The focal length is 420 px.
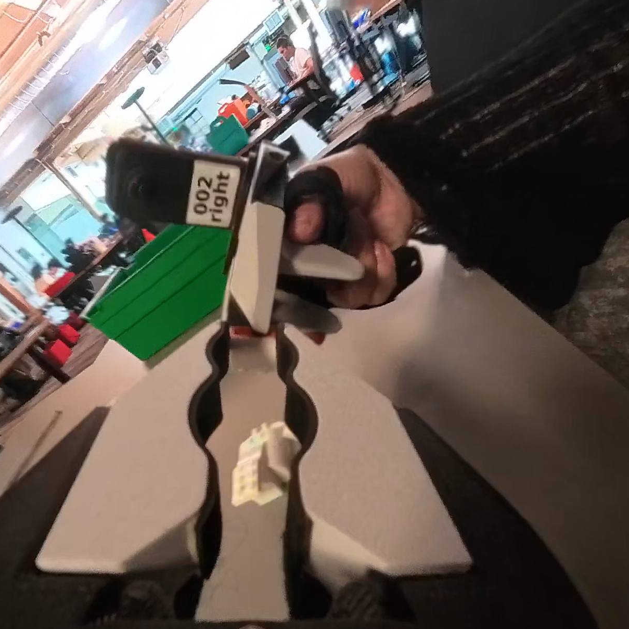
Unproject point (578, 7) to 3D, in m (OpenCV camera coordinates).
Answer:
(0.145, -0.170, 0.293)

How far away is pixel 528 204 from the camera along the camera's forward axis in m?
0.297

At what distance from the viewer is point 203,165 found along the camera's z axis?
264 millimetres

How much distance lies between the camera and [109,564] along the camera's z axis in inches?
2.16

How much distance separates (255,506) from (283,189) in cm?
17.0

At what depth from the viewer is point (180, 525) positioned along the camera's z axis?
6.2cm

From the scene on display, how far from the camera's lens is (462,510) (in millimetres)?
73

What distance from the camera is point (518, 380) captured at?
0.680 ft

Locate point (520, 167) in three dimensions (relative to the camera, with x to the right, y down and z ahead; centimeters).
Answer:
(12.1, -8.5, 29.4)

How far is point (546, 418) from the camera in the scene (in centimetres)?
18.4

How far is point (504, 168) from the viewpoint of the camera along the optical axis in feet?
0.964

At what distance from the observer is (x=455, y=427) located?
20.3 centimetres

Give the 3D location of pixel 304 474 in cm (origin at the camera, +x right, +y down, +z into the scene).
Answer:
(-0.3, 3.1, 7.6)
